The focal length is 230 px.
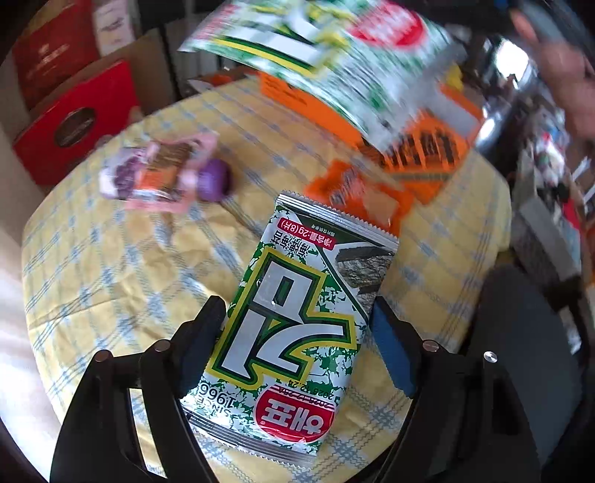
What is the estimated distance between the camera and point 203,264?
13.7 cm

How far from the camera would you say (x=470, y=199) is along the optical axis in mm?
192

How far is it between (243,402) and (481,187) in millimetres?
310

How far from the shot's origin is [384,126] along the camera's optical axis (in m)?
0.067

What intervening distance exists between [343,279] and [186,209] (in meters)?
0.121

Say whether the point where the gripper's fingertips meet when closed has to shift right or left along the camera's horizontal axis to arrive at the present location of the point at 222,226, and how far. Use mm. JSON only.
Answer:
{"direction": "left", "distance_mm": 50}

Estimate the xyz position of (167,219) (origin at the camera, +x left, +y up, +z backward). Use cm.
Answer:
(9.5, 1.6, -15.3)

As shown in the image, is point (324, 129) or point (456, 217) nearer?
point (456, 217)

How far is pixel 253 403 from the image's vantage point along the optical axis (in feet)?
0.261

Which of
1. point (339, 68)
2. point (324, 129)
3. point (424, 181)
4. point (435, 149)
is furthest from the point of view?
point (324, 129)

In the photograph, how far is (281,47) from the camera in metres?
0.068

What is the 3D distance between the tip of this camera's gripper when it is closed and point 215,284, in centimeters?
4.9

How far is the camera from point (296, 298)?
0.345 feet

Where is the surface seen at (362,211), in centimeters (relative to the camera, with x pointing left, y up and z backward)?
(-4.7, 2.0, -15.7)

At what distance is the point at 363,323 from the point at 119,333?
0.489ft

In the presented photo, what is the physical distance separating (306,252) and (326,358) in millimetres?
53

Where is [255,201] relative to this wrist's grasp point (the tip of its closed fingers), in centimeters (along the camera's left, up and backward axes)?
(2.9, 6.3, -3.5)

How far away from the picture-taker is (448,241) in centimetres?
16.1

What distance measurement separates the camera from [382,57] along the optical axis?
0.194 ft

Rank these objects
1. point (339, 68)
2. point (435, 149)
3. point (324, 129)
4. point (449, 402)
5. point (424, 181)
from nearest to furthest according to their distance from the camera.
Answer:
point (449, 402)
point (339, 68)
point (435, 149)
point (424, 181)
point (324, 129)

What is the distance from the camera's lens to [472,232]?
0.169 metres

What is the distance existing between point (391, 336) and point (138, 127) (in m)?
0.313

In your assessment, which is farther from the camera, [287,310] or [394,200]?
[394,200]

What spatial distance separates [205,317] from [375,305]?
79 millimetres

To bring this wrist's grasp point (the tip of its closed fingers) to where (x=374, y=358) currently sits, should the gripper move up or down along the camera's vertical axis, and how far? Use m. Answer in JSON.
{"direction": "down", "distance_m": 0.034}

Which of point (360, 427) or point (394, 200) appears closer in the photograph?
point (360, 427)

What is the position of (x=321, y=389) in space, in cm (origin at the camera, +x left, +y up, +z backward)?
(-1.1, -6.6, -8.6)
